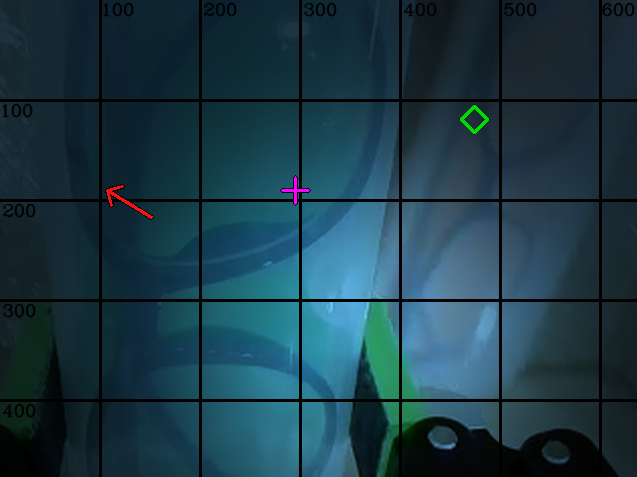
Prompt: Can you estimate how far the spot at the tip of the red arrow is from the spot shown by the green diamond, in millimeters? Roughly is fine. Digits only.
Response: 133

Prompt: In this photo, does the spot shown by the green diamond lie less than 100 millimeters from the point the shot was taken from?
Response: No.

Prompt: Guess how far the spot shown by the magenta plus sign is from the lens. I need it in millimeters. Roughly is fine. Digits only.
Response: 111

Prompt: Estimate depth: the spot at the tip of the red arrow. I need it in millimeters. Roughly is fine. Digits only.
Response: 107

